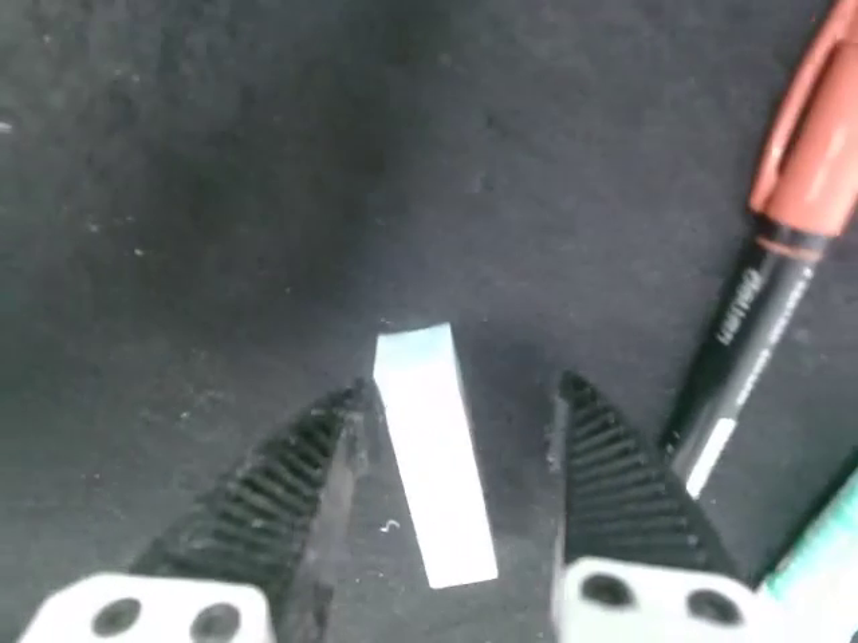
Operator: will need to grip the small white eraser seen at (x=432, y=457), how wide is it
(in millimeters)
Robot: 15
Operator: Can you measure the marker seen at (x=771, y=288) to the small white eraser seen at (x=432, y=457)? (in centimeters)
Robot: 6.9
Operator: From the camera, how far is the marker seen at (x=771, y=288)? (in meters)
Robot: 0.107
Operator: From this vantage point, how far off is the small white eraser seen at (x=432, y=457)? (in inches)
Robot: 4.8
